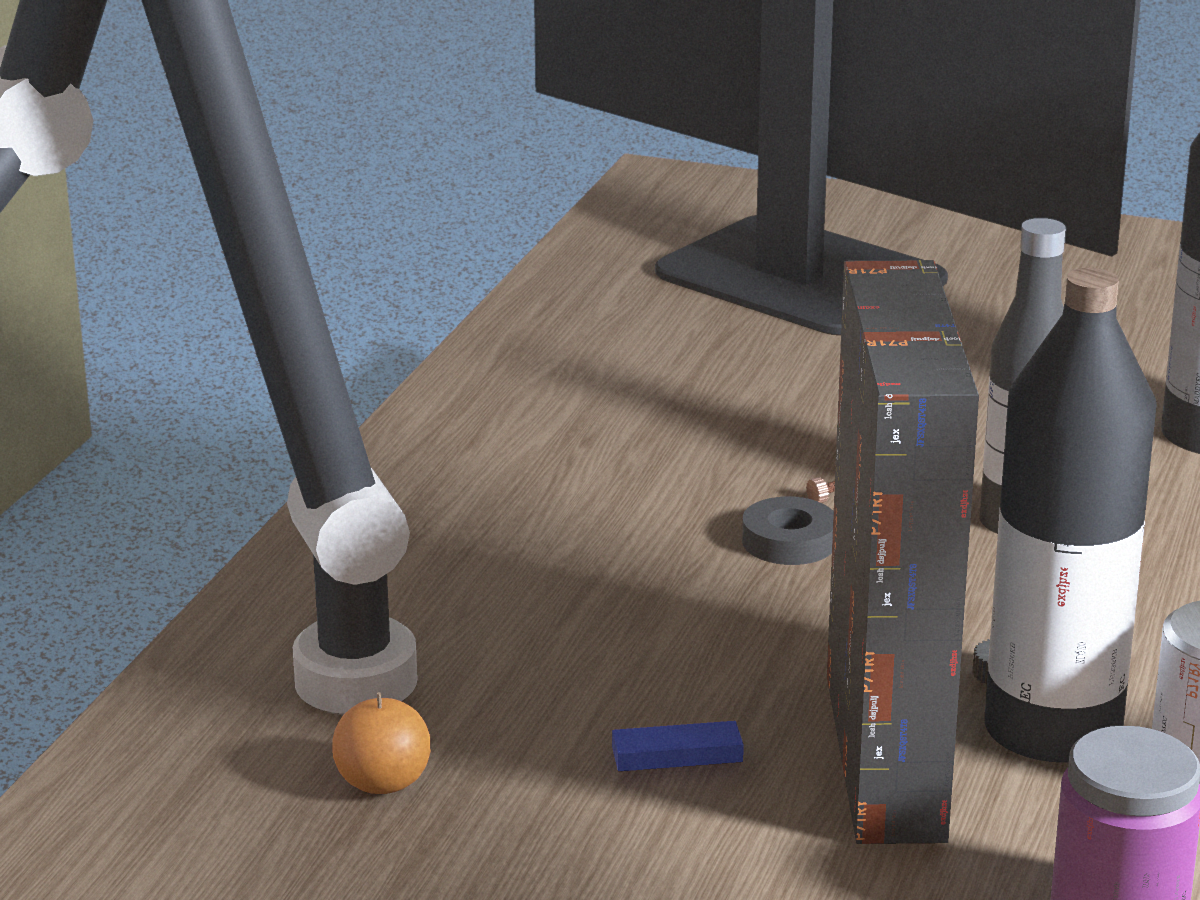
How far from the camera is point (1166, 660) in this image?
1605 millimetres

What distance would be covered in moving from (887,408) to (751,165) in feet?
12.117

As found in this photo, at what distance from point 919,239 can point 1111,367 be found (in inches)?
34.46

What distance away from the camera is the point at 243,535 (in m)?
3.812

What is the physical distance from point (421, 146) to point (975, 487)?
333.1 centimetres

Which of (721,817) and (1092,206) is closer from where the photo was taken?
(721,817)

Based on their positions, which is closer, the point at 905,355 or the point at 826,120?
the point at 905,355

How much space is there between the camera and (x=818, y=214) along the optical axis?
90.44 inches

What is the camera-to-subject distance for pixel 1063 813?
4.895ft

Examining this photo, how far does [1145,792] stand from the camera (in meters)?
1.454

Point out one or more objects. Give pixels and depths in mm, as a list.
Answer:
- box (899, 548): 1503 mm

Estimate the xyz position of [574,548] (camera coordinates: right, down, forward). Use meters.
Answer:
(-0.018, 0.071, 1.920)

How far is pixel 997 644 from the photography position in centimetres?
166.9

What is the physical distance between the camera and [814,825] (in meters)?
1.613

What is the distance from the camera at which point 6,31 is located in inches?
144.85

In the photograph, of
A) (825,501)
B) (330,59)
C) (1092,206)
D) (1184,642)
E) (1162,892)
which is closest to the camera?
(1162,892)

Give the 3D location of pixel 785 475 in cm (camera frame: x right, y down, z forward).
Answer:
(14.0, 1.9, 202.0)

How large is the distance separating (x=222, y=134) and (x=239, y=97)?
0.077 ft
